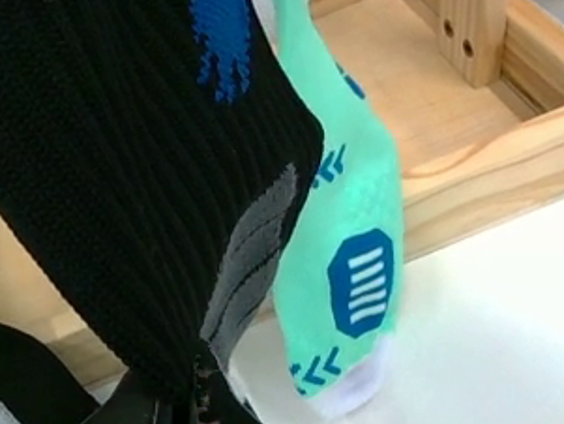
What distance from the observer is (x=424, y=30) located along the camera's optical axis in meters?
0.524

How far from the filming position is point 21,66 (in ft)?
0.286

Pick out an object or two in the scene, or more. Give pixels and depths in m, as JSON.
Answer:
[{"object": "mint sock", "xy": [341, 246], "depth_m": 0.285}, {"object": "black sock", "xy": [70, 59], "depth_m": 0.091}]

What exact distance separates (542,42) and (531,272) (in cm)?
12.9

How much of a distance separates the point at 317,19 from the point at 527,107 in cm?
16.9

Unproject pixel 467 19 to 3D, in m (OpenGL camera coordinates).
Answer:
(0.107, 0.112, -0.460)

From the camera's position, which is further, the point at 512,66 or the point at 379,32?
the point at 379,32

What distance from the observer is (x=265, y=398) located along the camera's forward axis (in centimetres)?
36.4

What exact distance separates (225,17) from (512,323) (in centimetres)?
29.3

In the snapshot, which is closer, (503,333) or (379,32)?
(503,333)

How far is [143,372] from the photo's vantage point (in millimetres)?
109

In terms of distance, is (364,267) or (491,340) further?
(491,340)

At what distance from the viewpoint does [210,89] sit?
4.74 inches

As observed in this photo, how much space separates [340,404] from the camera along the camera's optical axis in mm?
334

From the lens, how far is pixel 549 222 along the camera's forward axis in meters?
0.410

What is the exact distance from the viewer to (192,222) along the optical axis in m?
0.119

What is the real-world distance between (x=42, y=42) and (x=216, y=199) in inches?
1.79

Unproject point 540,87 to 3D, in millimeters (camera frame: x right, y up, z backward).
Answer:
(143, 69, -443)
